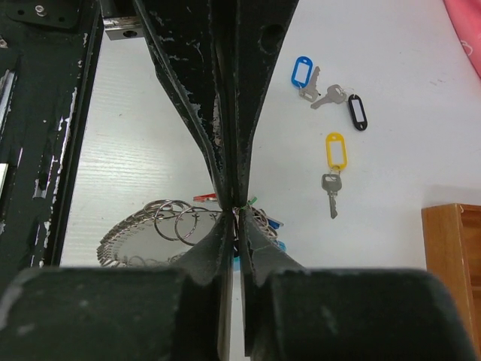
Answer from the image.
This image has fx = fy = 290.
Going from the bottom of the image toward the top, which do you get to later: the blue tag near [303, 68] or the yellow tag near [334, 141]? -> The blue tag
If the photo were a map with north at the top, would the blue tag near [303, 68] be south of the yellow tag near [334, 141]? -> No
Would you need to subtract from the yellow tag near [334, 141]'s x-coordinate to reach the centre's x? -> Yes
